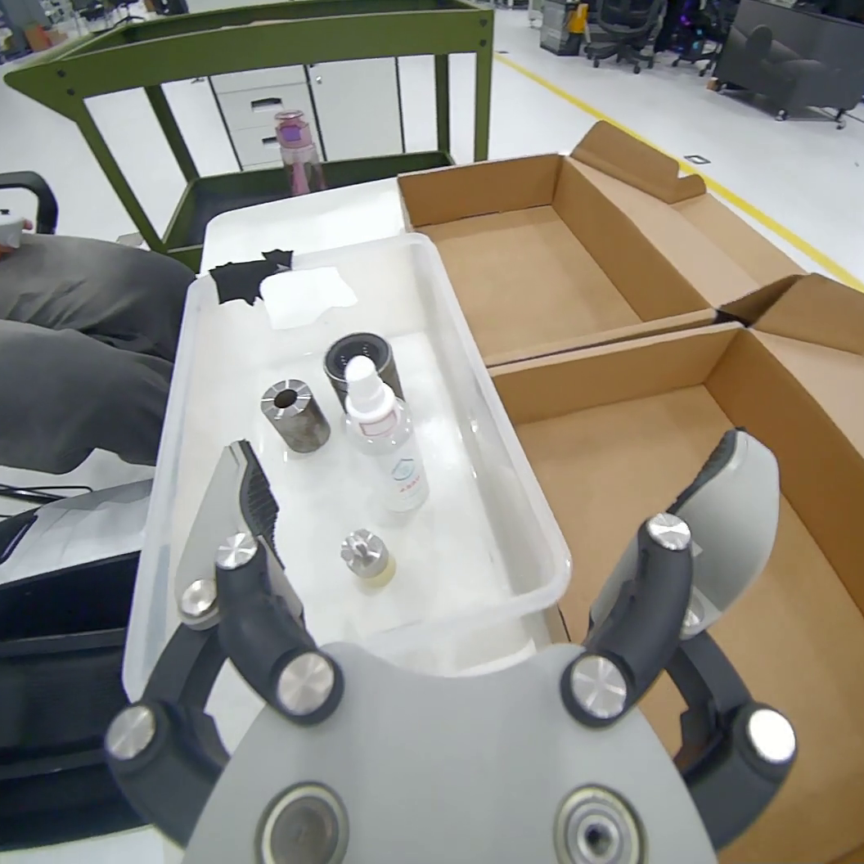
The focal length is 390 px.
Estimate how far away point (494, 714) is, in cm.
5.5
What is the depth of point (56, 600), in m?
0.512
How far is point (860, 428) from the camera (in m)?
0.261
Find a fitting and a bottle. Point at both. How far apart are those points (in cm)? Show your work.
Fitting: at (366, 557), depth ≈ 24.3 cm
Bottle: at (390, 447), depth ≈ 22.4 cm
Offset across the image ≈ 7.3 cm
Depth offset = 24.3 - 22.4 = 1.9 cm
Straight-line distance = sqrt(offset across the image^2 + depth offset^2) = sqrt(7.3^2 + 1.9^2) = 7.5 cm
